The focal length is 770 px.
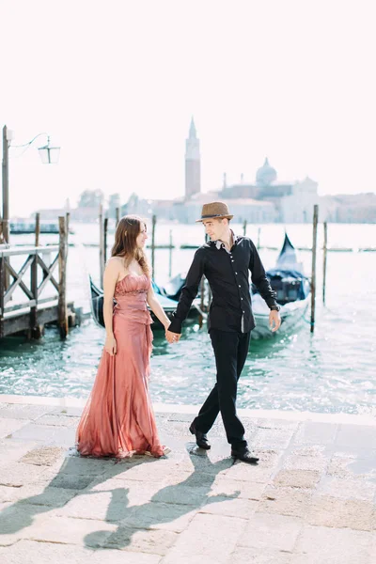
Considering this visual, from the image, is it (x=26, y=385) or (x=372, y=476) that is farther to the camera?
(x=26, y=385)

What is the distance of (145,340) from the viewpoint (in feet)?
11.3

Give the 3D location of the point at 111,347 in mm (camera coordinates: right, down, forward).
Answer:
(-330, 282, 3316)

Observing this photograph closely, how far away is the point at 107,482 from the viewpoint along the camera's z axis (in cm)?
290

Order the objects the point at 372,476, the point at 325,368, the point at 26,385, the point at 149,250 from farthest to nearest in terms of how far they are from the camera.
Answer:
the point at 149,250, the point at 325,368, the point at 26,385, the point at 372,476

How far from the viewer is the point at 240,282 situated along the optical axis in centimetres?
328

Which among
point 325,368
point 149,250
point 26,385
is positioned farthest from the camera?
point 149,250

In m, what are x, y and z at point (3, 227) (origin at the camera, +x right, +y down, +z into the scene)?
(-2.49, -0.73, 10.38)

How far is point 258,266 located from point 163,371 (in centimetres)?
563

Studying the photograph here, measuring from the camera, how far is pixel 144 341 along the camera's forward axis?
3.42m

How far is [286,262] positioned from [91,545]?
14.2m

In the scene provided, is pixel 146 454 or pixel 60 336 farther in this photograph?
pixel 60 336

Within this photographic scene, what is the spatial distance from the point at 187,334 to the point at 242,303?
9198 mm

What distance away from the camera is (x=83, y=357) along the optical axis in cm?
968

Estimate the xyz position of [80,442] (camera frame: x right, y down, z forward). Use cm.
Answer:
(-46, 69, 332)

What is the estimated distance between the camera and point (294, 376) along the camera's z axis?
8.88m

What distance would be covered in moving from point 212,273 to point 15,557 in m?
1.50

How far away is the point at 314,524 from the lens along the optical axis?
246cm

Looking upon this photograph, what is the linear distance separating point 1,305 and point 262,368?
3179mm

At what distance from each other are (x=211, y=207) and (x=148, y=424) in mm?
974

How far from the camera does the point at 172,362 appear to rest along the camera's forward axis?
9641 mm

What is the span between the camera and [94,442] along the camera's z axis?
3.29 meters

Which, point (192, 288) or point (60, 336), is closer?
point (192, 288)
